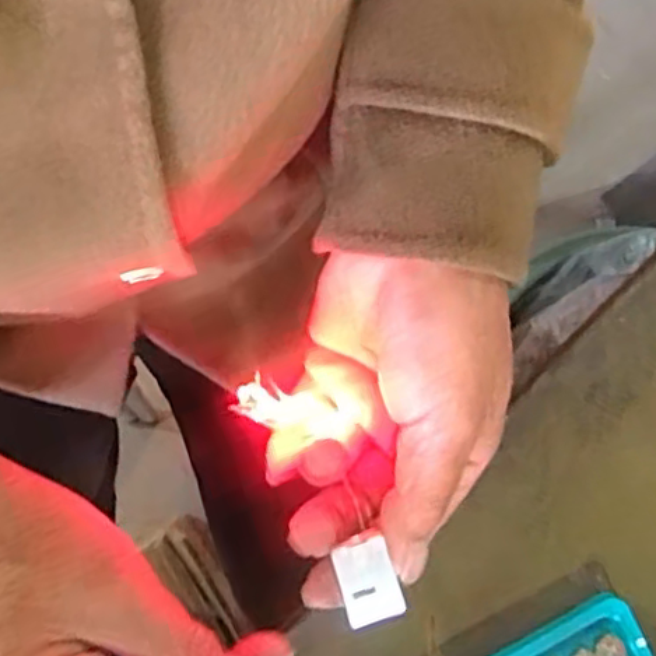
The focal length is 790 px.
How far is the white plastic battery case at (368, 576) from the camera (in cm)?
26.4
